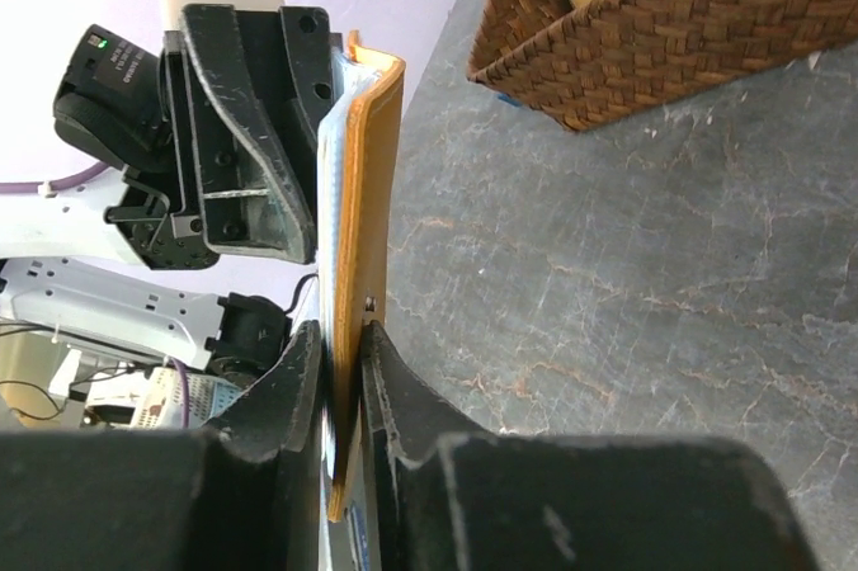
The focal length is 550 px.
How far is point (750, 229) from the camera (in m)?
0.211
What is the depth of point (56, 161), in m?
0.739
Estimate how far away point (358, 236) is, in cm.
10.2
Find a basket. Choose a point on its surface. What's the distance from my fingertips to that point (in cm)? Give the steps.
Where the fingertips would meet: at (343, 330), depth: about 15.0 cm
Basket: at (705, 22), depth: about 20.7 cm
Ahead = object depth - fingertip depth = 20.7 - 15.0 = 5.7 cm
Right of the fingertips: about 13.7 cm
Down from the fingertips: about -11.0 cm
Total distance = sqrt(ahead^2 + right^2 + down^2) = sqrt(5.7^2 + 13.7^2 + (-11.0)^2) = 18.5 cm
